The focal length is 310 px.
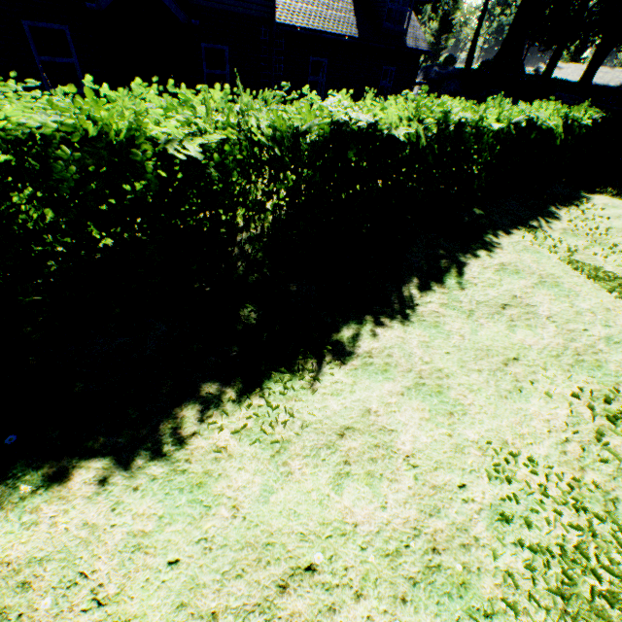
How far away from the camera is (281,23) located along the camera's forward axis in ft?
39.6

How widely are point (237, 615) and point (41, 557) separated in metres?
1.47

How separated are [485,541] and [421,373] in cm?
190

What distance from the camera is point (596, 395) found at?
4.27m

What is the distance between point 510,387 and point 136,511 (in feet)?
14.9

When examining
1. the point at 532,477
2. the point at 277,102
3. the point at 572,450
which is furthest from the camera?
the point at 277,102

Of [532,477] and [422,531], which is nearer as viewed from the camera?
[422,531]

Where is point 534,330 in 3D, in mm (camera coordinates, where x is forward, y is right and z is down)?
(5168, 3706, 331)

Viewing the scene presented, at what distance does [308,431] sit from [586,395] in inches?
153

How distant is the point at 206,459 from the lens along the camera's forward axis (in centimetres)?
311

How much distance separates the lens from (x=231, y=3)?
35.9 feet

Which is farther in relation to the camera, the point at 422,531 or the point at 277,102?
the point at 277,102

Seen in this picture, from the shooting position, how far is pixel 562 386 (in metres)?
4.36

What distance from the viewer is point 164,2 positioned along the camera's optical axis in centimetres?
936

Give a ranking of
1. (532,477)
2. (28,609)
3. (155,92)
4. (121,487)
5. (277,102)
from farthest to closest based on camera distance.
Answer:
(277,102) → (155,92) → (532,477) → (121,487) → (28,609)

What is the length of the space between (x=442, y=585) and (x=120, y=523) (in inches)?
104

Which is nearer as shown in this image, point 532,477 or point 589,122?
point 532,477

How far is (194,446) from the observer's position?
3.20 metres

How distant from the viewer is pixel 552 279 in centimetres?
615

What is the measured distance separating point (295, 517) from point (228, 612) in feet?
2.55

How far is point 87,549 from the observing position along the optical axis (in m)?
2.33

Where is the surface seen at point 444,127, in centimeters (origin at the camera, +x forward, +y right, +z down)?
(635, 273, -374)

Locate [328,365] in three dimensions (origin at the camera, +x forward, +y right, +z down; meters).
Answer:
(4.22, 0.23, 0.74)
